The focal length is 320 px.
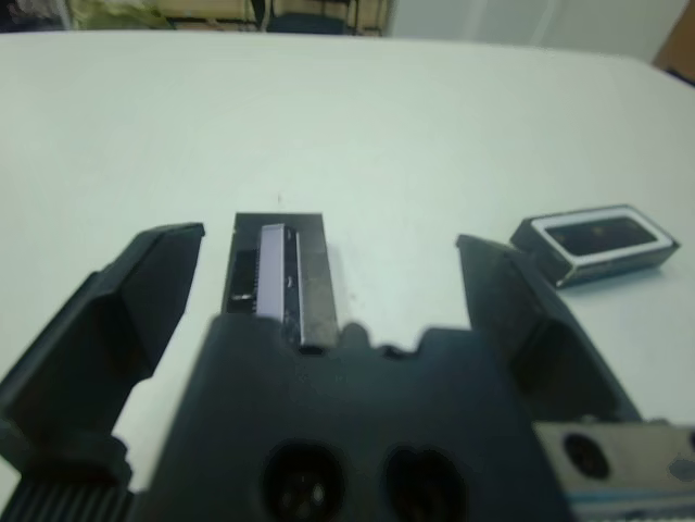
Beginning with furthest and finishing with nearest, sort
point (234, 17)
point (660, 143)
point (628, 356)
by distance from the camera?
point (234, 17), point (660, 143), point (628, 356)

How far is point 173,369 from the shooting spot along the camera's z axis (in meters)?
0.15

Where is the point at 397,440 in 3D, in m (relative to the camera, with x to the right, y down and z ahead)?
(0.009, 0.023, 0.042)

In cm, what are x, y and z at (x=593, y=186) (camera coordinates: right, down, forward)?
(24.7, -7.2, 29.9)

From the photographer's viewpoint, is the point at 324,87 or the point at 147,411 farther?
the point at 324,87

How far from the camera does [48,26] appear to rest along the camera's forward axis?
7.956 feet

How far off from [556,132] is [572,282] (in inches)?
10.62

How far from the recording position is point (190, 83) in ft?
1.27

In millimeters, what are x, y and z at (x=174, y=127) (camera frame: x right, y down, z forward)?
(-151, -130, 307)

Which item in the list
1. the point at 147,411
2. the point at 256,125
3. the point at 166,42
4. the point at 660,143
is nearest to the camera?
the point at 147,411

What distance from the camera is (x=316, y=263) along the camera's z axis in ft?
0.56

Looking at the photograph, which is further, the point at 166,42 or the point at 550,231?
the point at 166,42

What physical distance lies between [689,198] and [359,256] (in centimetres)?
35.6

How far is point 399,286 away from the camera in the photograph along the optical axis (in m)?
0.20

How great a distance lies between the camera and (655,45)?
5.572 ft

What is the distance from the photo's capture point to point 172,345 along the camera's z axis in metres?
0.16

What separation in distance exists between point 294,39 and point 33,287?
557 millimetres

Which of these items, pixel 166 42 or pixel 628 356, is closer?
pixel 628 356

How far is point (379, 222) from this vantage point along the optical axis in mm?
235

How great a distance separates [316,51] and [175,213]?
0.43 meters

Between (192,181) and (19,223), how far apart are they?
11.3 cm

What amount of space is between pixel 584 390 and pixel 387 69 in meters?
0.53

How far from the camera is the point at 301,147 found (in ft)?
0.98
